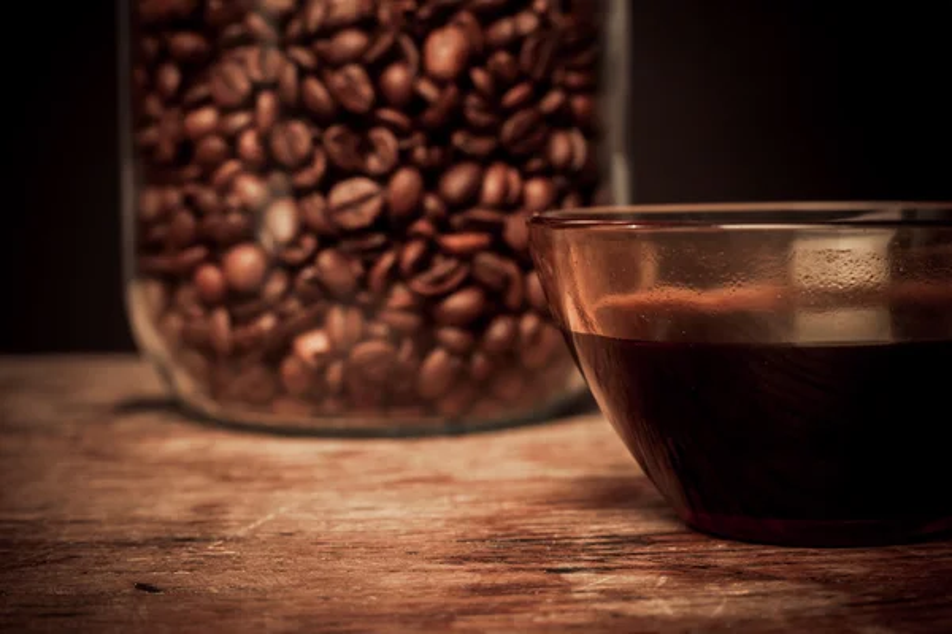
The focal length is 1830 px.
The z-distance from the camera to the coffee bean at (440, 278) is 32.6 centimeters.
